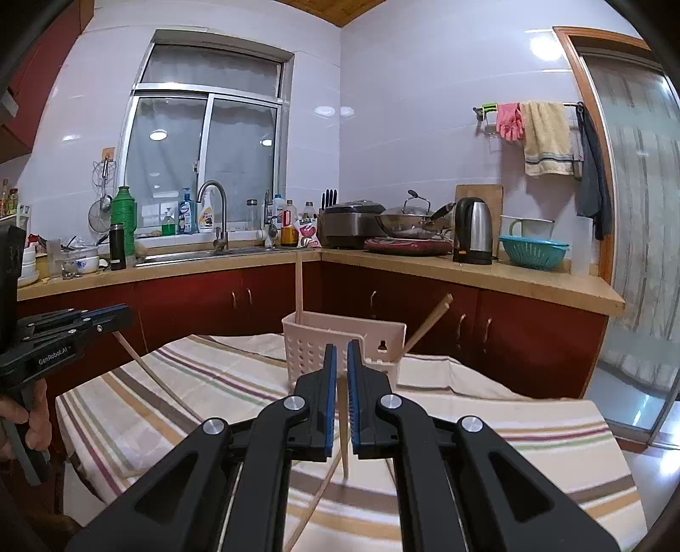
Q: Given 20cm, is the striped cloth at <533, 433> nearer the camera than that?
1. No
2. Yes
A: 1
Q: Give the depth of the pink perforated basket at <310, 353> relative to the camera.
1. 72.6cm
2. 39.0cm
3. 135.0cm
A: 2
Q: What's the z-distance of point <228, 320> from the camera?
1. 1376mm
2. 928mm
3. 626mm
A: 2
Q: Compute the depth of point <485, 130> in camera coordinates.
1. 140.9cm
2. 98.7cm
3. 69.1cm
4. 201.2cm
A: 2
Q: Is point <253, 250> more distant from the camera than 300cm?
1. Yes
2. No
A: 2
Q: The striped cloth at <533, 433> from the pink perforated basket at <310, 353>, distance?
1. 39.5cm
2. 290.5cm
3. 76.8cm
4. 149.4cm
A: 1
